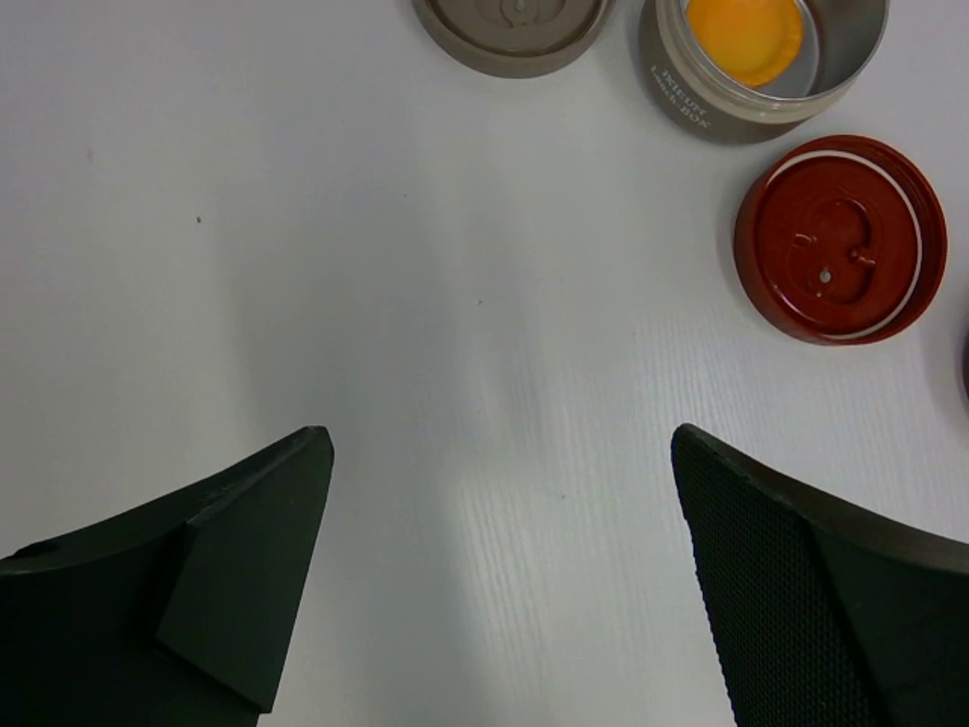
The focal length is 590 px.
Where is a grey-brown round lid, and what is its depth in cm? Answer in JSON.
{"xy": [512, 38], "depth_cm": 31.9}
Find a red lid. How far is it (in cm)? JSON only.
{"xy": [839, 238], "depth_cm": 33.4}
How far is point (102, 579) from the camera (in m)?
0.066
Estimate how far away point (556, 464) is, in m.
0.320
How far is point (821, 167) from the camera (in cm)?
33.1
